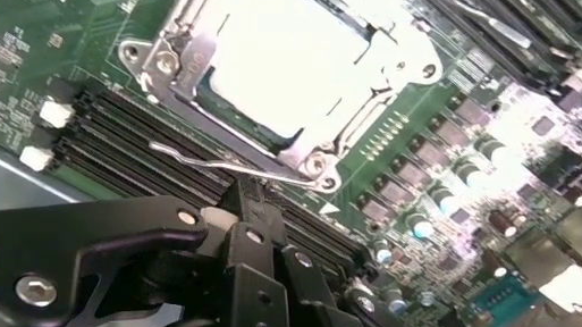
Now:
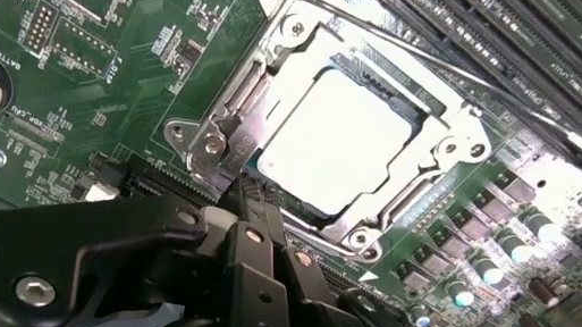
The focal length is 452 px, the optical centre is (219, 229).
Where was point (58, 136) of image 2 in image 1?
[16, 59]
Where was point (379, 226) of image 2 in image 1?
[335, 152]
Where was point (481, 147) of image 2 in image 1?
[432, 67]
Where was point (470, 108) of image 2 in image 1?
[418, 23]
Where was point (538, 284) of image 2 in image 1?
[497, 216]
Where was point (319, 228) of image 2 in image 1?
[275, 154]
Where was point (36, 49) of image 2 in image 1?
out of view
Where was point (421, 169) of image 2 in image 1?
[374, 91]
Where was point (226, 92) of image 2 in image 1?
[176, 7]
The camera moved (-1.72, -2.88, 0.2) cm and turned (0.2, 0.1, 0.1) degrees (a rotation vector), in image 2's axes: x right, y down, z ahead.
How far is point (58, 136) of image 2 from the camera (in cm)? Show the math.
Match in image 1: (16, 59)
Lens distortion: small
Without the rotation = (16, 59) rotated by (-0.2, -0.1, -0.1) degrees = (15, 61)
Disparity in y = 61 - 136 = -75 px
Pixels from centre = 61 - 229 = -168 px
Depth = (focal length * move down - pixels from centre * move ahead) / disparity = (452 * (-2.88) - (-168) * 0.2) / (-75) = (-1301.76 - (-33.6)) / (-75) = -1268.16 / (-75) = 16.9 cm
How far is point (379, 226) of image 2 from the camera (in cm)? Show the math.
Match in image 1: (335, 152)
Lens distortion: small
Without the rotation = (335, 152) rotated by (-0.2, -0.1, -0.1) degrees = (334, 153)
Disparity in y = 153 - 226 = -73 px
Pixels from centre = 153 - 229 = -76 px
Depth = (focal length * move down - pixels from centre * move ahead) / disparity = (452 * (-2.88) - (-76) * 0.2) / (-73) = (-1301.76 - (-15.2)) / (-73) = -1286.56 / (-73) = 17.6 cm
